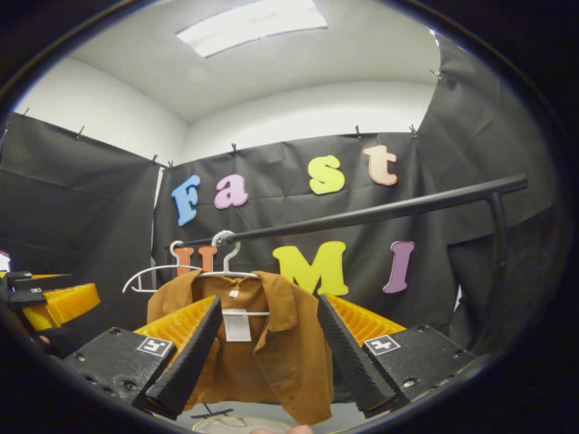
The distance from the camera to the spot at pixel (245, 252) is 96 centimeters.
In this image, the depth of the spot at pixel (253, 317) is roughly 33 centimeters.
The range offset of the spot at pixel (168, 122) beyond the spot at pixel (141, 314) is 121 centimeters.
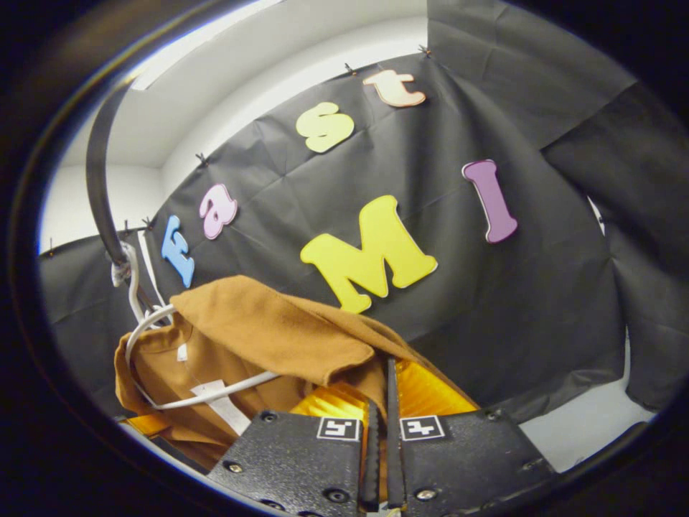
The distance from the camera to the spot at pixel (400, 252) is 67 centimeters.
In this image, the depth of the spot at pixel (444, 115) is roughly 63 centimeters.
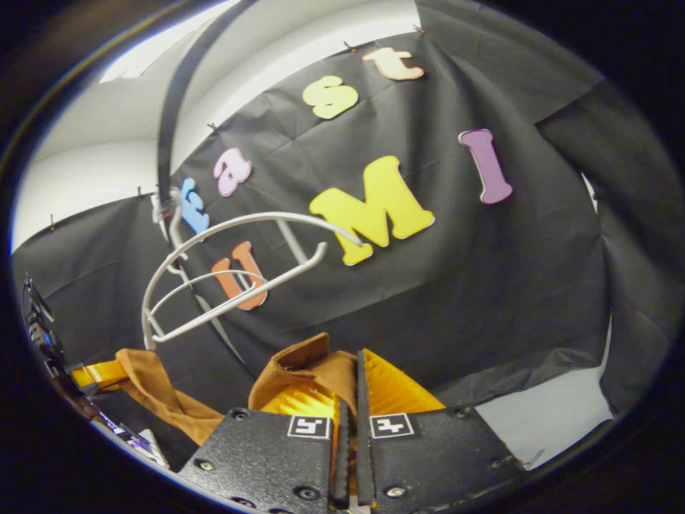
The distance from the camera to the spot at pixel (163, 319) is 74 centimeters.
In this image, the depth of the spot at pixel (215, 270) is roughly 99 centimeters.
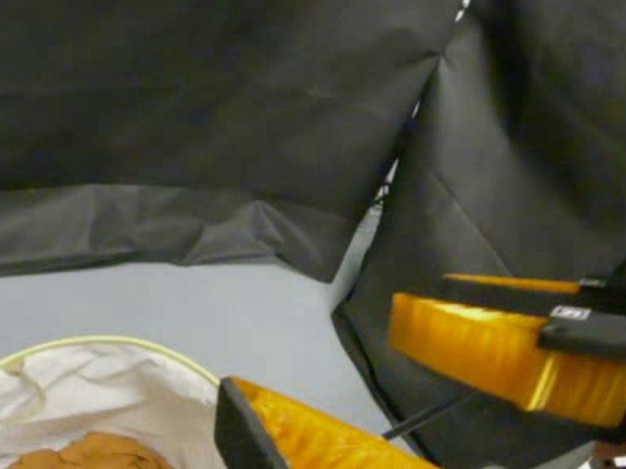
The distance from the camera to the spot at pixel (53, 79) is 74 centimeters.
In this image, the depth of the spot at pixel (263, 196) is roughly 123 centimeters.
